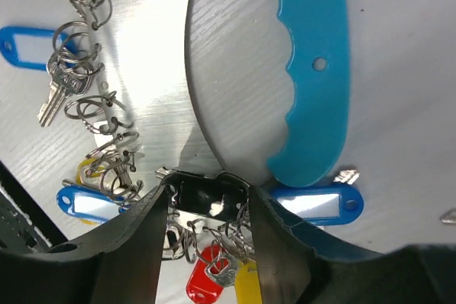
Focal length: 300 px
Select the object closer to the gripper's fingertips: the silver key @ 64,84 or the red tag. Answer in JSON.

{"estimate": "red tag"}

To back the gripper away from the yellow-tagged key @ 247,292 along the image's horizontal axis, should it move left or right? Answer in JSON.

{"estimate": "left"}

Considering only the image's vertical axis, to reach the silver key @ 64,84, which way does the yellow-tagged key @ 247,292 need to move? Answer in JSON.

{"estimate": "up"}

